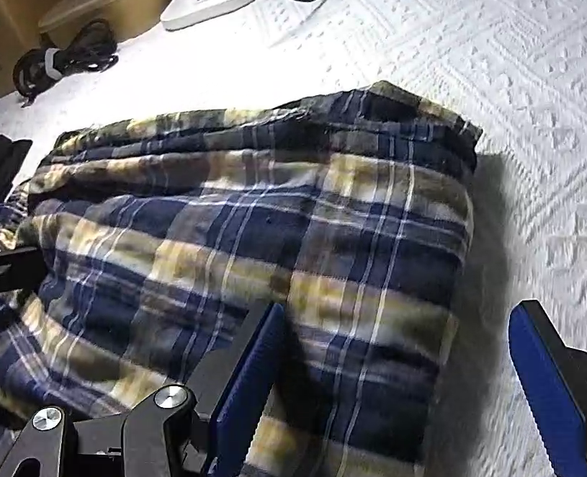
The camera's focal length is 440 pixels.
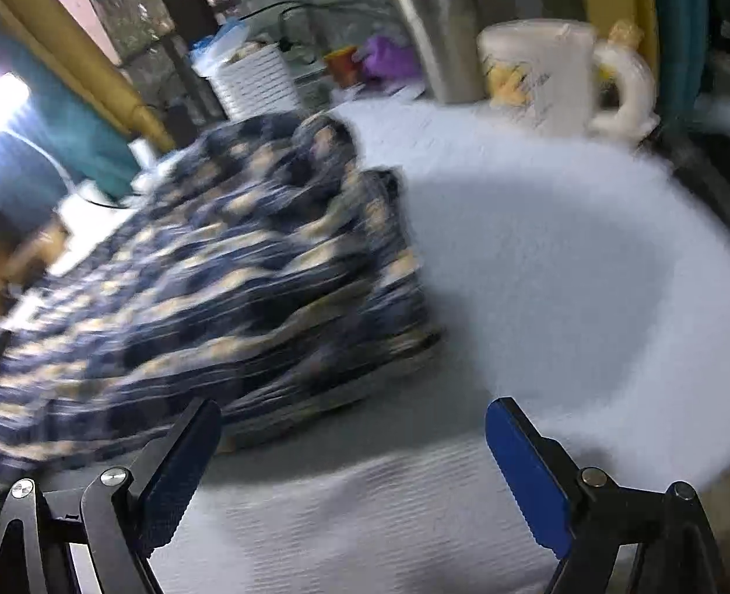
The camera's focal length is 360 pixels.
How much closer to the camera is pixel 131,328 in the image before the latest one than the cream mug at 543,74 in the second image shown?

5.6cm.

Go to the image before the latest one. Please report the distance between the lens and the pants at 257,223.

13.9cm.

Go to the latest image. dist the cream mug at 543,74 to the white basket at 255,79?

34.5cm.

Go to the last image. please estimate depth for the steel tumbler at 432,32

25.8cm.

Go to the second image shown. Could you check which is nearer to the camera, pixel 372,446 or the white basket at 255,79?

Pixel 372,446.

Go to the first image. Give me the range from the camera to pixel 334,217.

13.4cm.

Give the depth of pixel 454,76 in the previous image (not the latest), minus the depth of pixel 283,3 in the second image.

-21.0cm.

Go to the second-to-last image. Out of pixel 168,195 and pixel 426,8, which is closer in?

Pixel 168,195.

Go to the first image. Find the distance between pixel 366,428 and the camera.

10.5cm.

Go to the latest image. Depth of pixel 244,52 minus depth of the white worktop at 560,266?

19.3cm.

